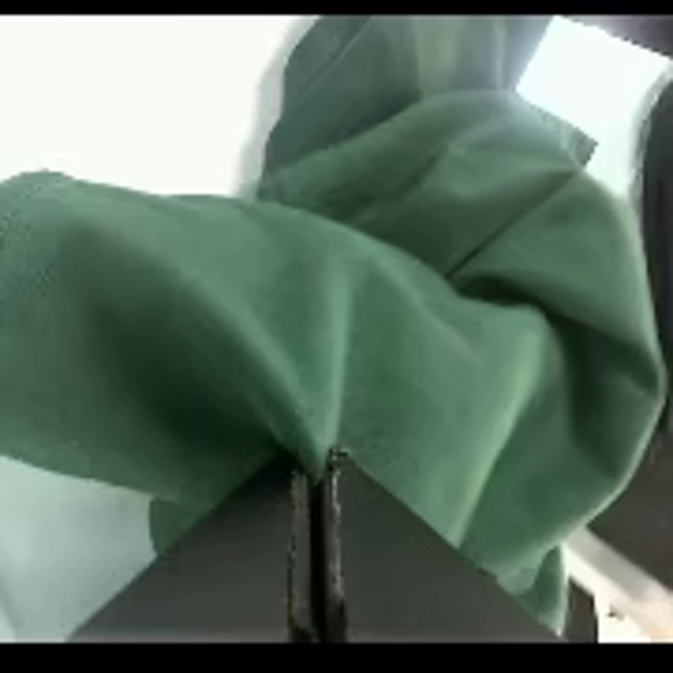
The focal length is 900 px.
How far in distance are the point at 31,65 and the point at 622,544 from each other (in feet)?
1.80

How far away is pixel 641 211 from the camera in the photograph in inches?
24.29

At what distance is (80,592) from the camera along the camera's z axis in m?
0.28

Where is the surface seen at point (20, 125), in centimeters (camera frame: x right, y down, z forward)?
(-7.6, -5.1, 21.7)

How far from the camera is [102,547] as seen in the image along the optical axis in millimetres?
285

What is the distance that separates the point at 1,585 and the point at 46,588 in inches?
0.67

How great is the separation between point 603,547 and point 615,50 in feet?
1.13

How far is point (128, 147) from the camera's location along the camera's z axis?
0.803 feet

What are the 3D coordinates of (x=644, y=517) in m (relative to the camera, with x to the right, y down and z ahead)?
(0.217, 0.128, 0.634)

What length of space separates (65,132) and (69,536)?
0.12 m

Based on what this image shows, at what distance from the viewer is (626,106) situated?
0.54m

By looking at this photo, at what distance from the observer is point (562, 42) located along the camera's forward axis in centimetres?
44.7

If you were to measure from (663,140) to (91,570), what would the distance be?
1.574 ft

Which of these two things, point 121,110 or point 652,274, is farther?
point 652,274

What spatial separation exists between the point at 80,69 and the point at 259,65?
66mm

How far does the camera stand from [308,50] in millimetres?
292

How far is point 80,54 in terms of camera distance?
225mm

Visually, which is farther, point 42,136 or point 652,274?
point 652,274

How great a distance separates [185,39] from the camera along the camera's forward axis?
0.25 meters

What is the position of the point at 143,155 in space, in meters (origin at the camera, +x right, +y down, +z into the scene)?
(-0.053, -0.050, 0.250)
